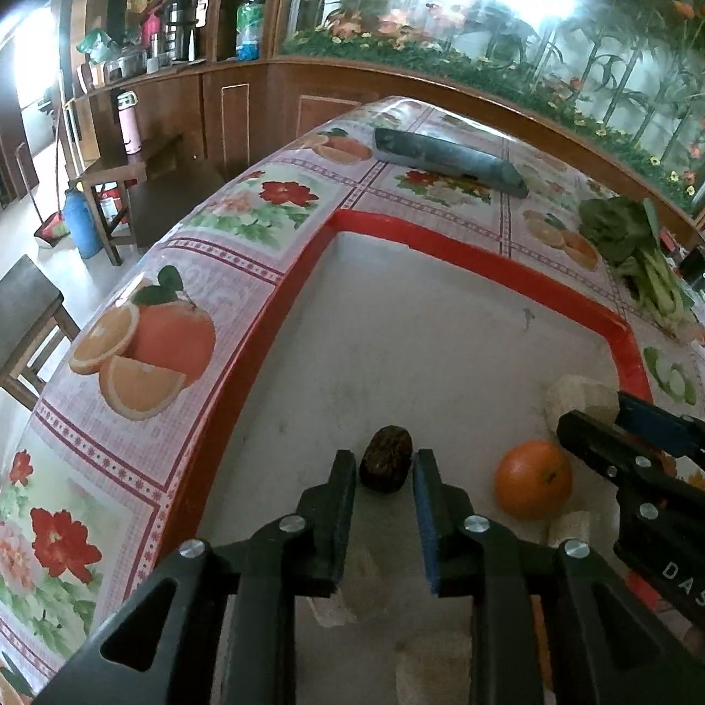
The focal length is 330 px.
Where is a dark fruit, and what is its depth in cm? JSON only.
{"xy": [386, 461], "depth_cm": 11.8}
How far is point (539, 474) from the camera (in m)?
0.115
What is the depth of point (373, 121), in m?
0.312
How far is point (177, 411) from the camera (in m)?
0.120
